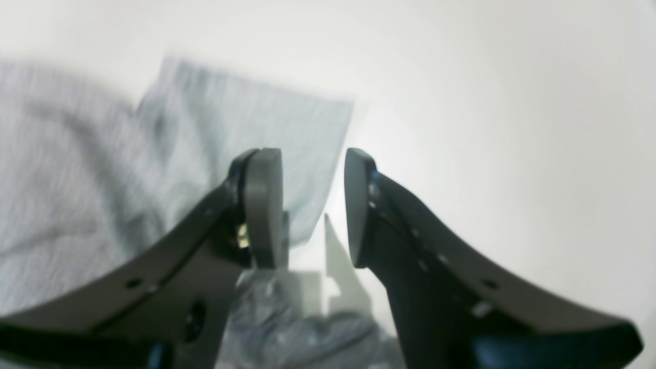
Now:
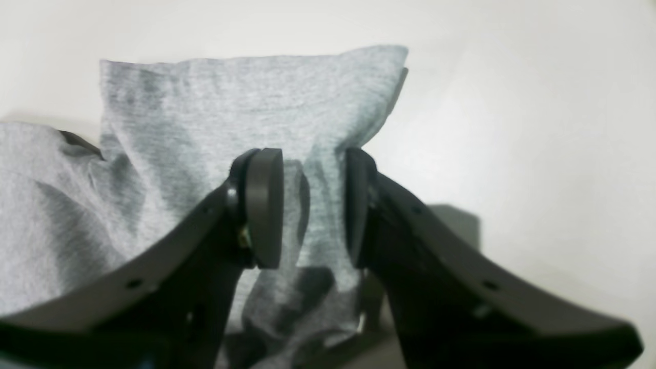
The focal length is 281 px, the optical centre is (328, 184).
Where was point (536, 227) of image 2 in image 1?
hidden
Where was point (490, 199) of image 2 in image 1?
hidden
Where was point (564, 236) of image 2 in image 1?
hidden
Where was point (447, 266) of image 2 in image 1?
on the gripper
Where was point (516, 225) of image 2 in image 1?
hidden
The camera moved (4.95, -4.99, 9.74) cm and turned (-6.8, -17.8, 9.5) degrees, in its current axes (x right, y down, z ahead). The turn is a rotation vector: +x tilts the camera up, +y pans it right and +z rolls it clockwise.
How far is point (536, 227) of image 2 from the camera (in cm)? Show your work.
In image 1: hidden, so can't triangulate
Depth by eye ≈ 11.9 cm
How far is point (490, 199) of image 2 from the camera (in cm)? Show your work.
In image 1: hidden, so can't triangulate
Depth by eye ≈ 12.5 cm
